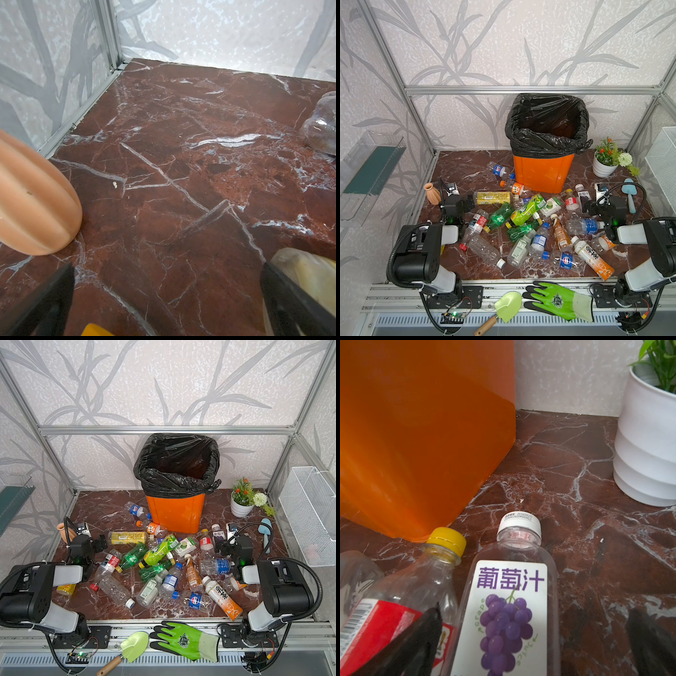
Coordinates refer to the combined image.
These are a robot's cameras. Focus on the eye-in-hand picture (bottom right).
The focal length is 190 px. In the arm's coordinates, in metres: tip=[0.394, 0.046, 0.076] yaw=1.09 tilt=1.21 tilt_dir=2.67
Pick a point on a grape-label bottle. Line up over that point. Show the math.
Grape-label bottle: at (511, 601)
Where the gripper would land: (530, 631)
Offset right in the image ≈ -0.012 m
Offset up in the image ≈ 0.016 m
Image right, in the arm's axes = (cos(yaw), sin(yaw)) = (cos(1.09), sin(1.09)) = (0.462, 0.887)
Image up, in the arm's axes = (-sin(yaw), cos(yaw)) = (-0.887, 0.462)
Move = offset right · image right + offset up · image up = -0.012 · (0.462, 0.887) + 0.016 · (-0.887, 0.462) = (-0.020, -0.003) m
New position = tip + move = (0.394, 0.046) + (-0.020, -0.003) = (0.374, 0.043) m
Distance to move = √((-0.020)² + (-0.003)²) = 0.02022 m
Lined up to begin with (within 0.02 m)? 0.02022 ≥ 0.02, so no
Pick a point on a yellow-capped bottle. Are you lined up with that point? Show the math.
Yellow-capped bottle: at (432, 572)
Where the gripper would land: (530, 631)
Offset right in the image ≈ -0.066 m
Offset up in the image ≈ 0.032 m
Image right, in the arm's axes = (cos(yaw), sin(yaw)) = (cos(1.09), sin(1.09)) = (0.462, 0.887)
Image up, in the arm's axes = (-sin(yaw), cos(yaw)) = (-0.887, 0.462)
Move = offset right · image right + offset up · image up = -0.066 · (0.462, 0.887) + 0.032 · (-0.887, 0.462) = (-0.059, -0.044) m
New position = tip + move = (0.394, 0.046) + (-0.059, -0.044) = (0.335, 0.002) m
Distance to move = √((-0.059)² + (-0.044)²) = 0.074 m
Lined up (within 0.02 m)? 0.074 ≥ 0.02, so no
